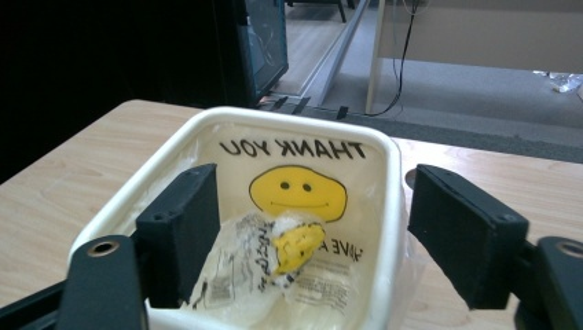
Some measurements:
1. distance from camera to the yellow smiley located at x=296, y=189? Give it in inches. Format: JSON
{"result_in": 10.4}
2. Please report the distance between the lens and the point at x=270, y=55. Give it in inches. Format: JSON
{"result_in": 70.7}
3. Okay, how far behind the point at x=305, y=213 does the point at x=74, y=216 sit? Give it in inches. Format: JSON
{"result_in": 3.5}
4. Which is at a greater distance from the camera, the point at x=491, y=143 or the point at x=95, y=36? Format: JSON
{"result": "point at x=491, y=143"}
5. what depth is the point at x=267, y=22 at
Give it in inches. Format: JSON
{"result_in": 65.7}
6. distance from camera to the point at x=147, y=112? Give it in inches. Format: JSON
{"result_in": 21.7}
